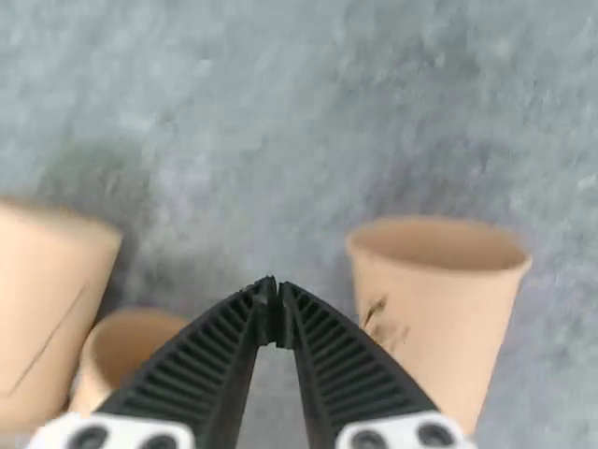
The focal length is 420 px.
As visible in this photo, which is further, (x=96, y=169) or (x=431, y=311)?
(x=96, y=169)

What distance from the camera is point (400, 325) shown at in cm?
16.5

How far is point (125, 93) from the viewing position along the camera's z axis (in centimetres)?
20.3

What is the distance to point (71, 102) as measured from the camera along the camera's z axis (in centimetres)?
20.3

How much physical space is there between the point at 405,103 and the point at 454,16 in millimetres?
47

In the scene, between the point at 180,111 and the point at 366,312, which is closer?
the point at 366,312

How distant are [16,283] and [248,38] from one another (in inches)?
5.64

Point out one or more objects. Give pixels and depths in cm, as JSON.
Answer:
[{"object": "cup", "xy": [440, 291], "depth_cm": 15.5}]

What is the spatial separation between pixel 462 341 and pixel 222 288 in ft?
0.39

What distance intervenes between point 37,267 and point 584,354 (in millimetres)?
270

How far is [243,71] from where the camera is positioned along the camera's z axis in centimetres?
20.4

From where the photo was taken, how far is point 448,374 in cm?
16.7

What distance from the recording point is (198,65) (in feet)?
0.67

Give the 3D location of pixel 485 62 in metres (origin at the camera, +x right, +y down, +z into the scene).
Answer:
(0.087, -0.080, 0.209)

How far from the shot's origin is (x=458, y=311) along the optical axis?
15.9cm

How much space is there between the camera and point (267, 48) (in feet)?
0.67

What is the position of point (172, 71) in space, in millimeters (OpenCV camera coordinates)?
(-65, -74, 203)
